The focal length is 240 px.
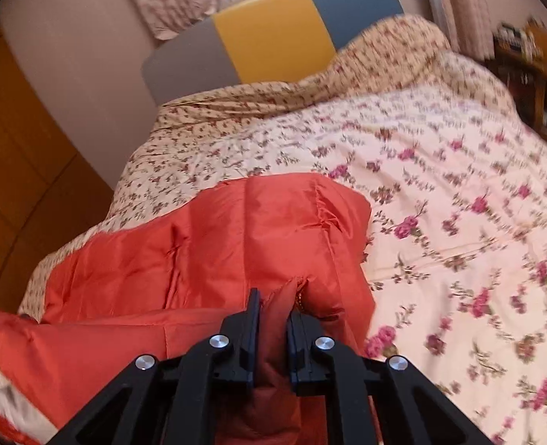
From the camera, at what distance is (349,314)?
136mm

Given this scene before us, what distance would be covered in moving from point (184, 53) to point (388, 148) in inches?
35.16

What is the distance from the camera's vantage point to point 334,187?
0.697ft

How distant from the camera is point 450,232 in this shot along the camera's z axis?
0.188 meters

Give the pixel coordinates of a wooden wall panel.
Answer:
(5, 153)

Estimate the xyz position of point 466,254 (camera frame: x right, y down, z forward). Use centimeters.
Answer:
(18.0, 2.6, 16.8)

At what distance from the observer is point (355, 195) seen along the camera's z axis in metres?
0.215

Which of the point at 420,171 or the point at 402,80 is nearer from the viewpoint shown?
the point at 420,171

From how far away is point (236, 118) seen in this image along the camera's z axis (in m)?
0.852

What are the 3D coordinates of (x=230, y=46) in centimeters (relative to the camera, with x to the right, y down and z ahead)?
(-15.9, -67.2, 71.9)

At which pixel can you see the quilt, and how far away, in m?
[465,231], 0.182 m

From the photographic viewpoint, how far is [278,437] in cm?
8.0

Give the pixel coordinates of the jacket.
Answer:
[231, 242]

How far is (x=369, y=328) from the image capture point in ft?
0.545

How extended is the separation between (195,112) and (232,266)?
0.863 metres

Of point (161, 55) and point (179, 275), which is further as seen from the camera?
point (161, 55)

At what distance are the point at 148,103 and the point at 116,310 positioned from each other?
4.389 ft

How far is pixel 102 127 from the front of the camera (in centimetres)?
119.1

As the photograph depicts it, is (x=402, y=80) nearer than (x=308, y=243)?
No

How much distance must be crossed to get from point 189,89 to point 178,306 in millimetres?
914
